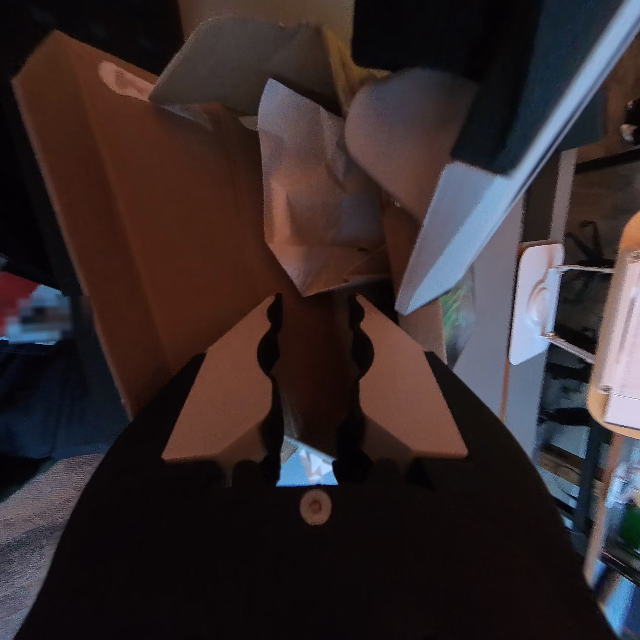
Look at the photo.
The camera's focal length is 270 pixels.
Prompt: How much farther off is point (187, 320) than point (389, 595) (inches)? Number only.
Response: 3.1

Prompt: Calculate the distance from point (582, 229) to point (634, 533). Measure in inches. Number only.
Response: 85.6

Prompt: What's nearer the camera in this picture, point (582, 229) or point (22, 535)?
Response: point (22, 535)

